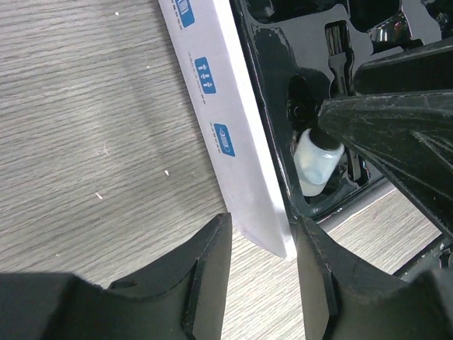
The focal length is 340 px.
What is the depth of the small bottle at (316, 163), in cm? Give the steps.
True size ≈ 2.1 cm
Endpoints: (294, 152), (332, 172)
Size in the image = √((332 - 294)² + (172 - 152)²) = 43 px
Depth = focal length × true size / size in the image = 340 × 2.1 / 43 = 16.6 cm
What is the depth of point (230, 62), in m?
0.121
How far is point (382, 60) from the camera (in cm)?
14.2
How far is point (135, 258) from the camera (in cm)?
17.7
